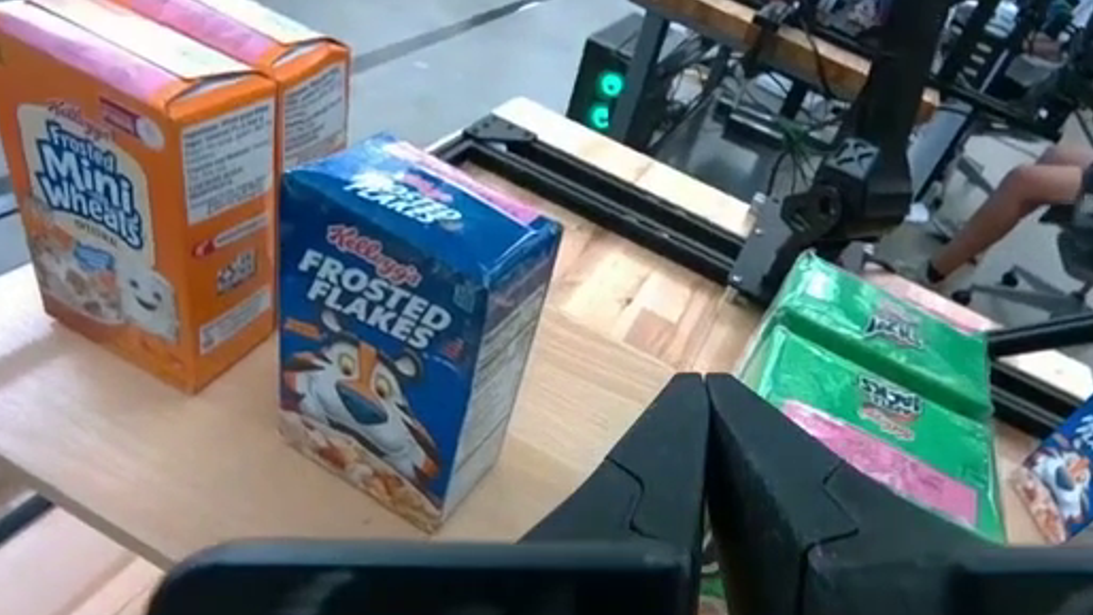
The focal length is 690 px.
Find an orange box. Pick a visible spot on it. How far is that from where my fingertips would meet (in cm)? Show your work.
Where the fingertips would meet: at (710, 407), depth ≈ 11.0 cm
Orange box: at (135, 113), depth ≈ 20.1 cm
Forward = object depth − fingertip depth = 20.1 − 11.0 = 9.1 cm
Right of the fingertips ≈ -16.1 cm
Down from the fingertips ≈ -7.0 cm
Distance = √(forward² + right² + down²) = √(9.1² + (-16.1)² + (-7.0)²) = 19.8 cm
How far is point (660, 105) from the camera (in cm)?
236.0
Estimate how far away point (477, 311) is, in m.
0.19
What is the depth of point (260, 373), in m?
0.29
